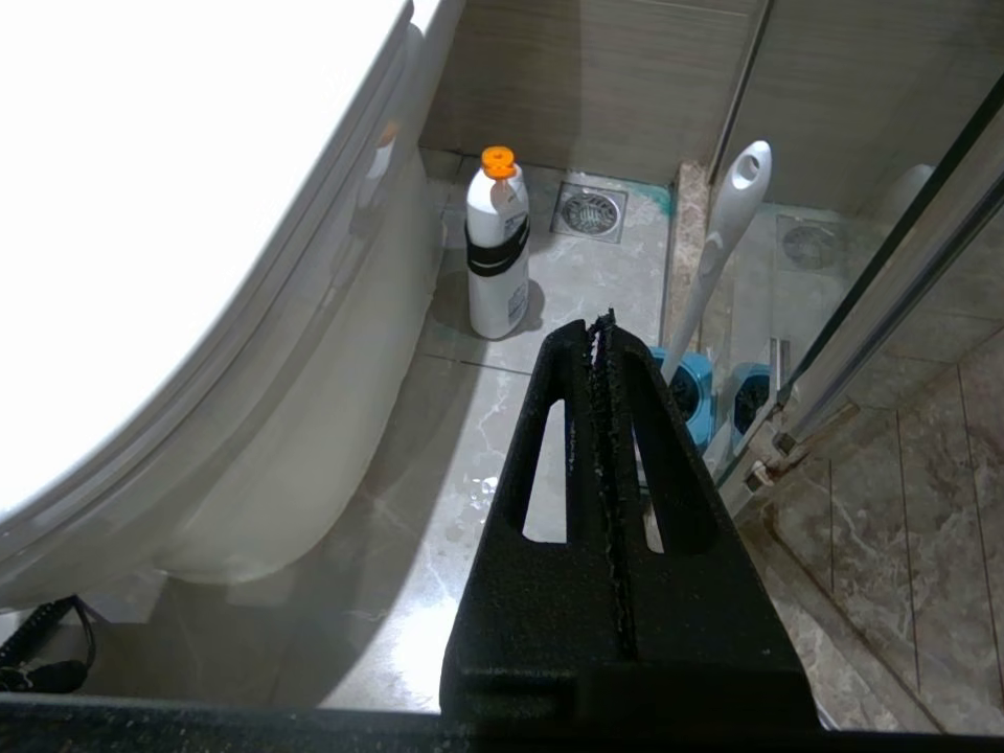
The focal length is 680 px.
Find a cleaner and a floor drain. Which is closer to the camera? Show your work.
Cleaner: at (495, 251), depth ≈ 70.9 cm
Floor drain: at (591, 211), depth ≈ 96.5 cm
Compare the depths: 70.9 < 96.5
Closer: cleaner
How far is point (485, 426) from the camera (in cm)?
79.2
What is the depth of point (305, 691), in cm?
64.8
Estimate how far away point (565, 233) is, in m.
0.944
